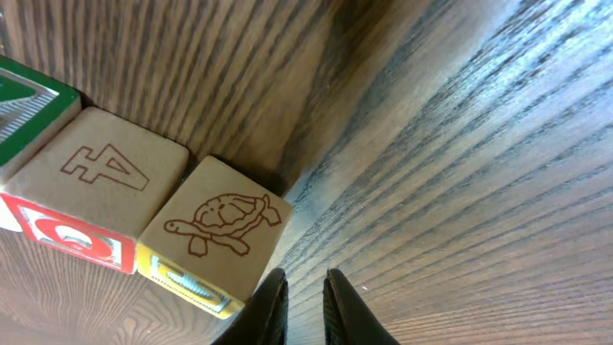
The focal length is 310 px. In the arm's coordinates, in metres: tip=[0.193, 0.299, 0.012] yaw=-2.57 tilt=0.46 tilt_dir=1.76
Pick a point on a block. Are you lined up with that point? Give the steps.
Block: pixel (207, 241)
Going straight down, the gripper lands at: (314, 226)
Gap right in the image ≈ -0.023 m
Gap up in the image ≈ 0.027 m (measured parallel to the ground, though from here the point appears below the landing spot)
Image right, in the arm's axes = (cos(yaw), sin(yaw)) = (cos(-2.57), sin(-2.57)) = (-0.841, -0.541)
Image up, in the arm's axes = (-sin(yaw), cos(yaw)) = (0.541, -0.841)
Move = gap right · image right + gap up · image up = -0.023 · (-0.841, -0.541) + 0.027 · (0.541, -0.841) = (0.034, -0.010) m
Goal = tip + move = (0.193, 0.299) + (0.034, -0.010) = (0.227, 0.289) m
Distance to move = √(0.034² + (-0.010)²) = 0.035 m
Lined up (within 0.02 m)? 0.035 ≥ 0.02, so no
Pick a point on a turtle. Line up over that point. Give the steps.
Turtle: pixel (231, 214)
Going straight down, the gripper lands at: (314, 226)
Gap right in the image ≈ -0.020 m
Gap up in the image ≈ 0.026 m
Image right, in the arm's axes = (cos(yaw), sin(yaw)) = (cos(-2.57), sin(-2.57)) = (-0.841, -0.541)
Image up, in the arm's axes = (-sin(yaw), cos(yaw)) = (0.541, -0.841)
Move = gap right · image right + gap up · image up = -0.020 · (-0.841, -0.541) + 0.026 · (0.541, -0.841) = (0.031, -0.011) m
Goal = tip + move = (0.193, 0.299) + (0.031, -0.011) = (0.224, 0.288) m
Distance to move = √(0.031² + (-0.011)²) = 0.033 m
Already lined up (within 0.02 m)? 0.033 ≥ 0.02, so no
